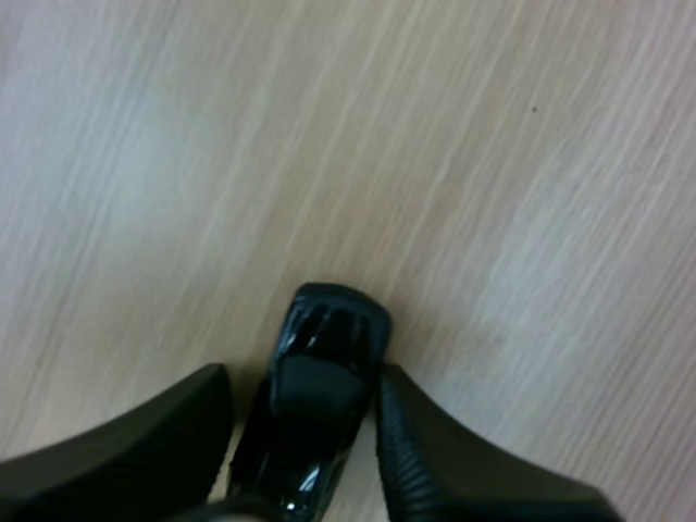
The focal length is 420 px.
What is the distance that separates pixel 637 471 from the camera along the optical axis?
0.127 m

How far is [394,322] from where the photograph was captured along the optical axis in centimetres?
12.1

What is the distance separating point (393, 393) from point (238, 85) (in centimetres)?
8.8

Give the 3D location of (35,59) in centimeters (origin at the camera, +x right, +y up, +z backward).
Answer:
(-8.4, 5.5, -11.2)

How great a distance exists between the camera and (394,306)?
12.0 centimetres

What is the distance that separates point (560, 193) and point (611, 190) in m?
0.014

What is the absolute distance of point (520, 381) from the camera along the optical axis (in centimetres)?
12.3

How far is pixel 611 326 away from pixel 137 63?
0.151 meters

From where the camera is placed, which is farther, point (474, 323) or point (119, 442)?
point (474, 323)

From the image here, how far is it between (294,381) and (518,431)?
0.234 feet

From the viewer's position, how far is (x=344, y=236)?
11.8 centimetres

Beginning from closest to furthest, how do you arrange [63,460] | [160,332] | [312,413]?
[63,460] < [312,413] < [160,332]

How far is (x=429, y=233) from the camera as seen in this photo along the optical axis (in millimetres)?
118

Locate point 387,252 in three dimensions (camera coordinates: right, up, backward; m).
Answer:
(0.010, 0.004, -0.118)

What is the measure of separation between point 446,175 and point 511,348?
53 millimetres

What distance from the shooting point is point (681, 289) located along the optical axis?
0.120 metres

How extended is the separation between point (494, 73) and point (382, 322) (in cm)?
7.3

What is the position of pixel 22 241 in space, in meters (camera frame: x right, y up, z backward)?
(-0.092, 0.007, -0.117)

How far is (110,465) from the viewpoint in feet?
0.208

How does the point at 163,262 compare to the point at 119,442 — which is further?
the point at 163,262

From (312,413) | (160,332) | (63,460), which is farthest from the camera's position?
(160,332)

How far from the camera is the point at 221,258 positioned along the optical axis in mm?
118

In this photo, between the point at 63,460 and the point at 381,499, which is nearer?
the point at 63,460
